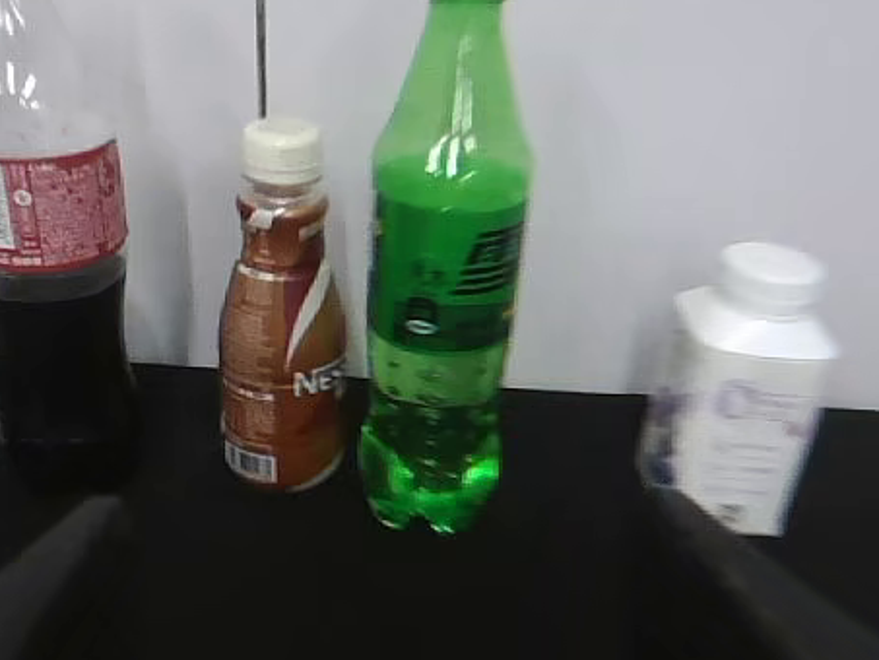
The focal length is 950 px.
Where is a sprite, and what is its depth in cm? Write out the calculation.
Pixel: (443, 272)
Edge pixels: (371, 232), (522, 240)
Size in the image = √((522 - 371)² + (240 - 232)²) = 151 px
True size ≈ 6.3 cm
Distance = focal length · true size / size in the image = 950 · 6.3 / 151 = 39.6 cm
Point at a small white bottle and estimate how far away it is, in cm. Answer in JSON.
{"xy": [734, 410], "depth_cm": 45.7}
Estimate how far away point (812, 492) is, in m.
0.519
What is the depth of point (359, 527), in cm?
48.6
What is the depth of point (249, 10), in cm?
51.0
